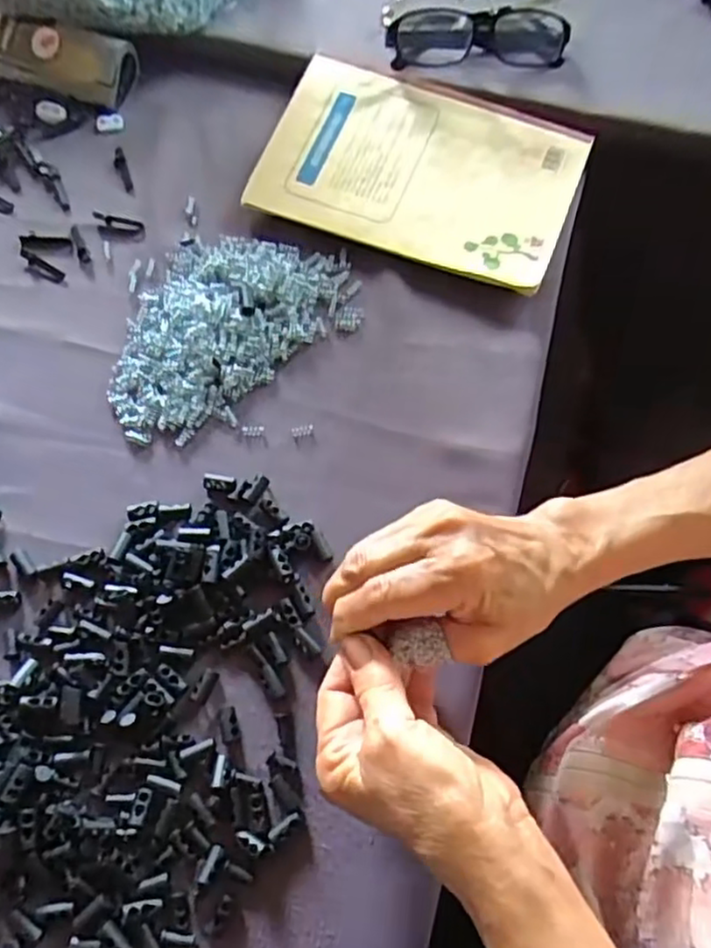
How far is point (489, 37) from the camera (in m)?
0.474
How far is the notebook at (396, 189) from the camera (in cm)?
46.9
